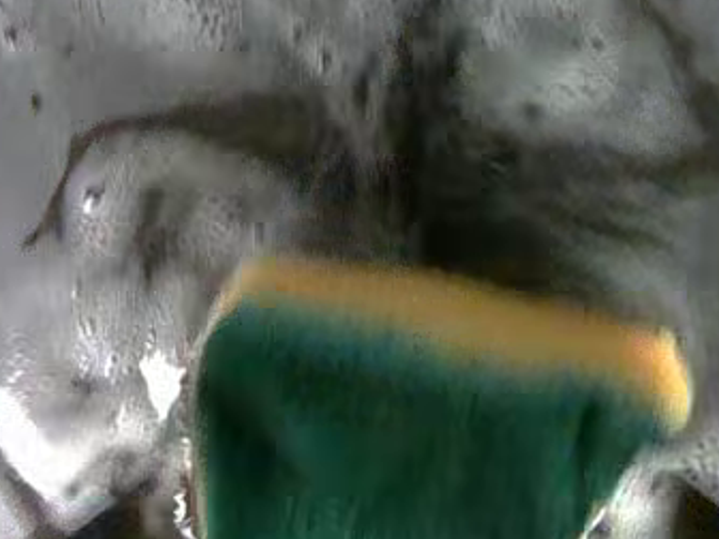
(1) how to center the jaws on the green-and-yellow sponge @ column 414, row 458? left or right, up or down, how much
[cm] Reply in plain English.
Solution: It needs 0.1 cm right and 1.7 cm up.
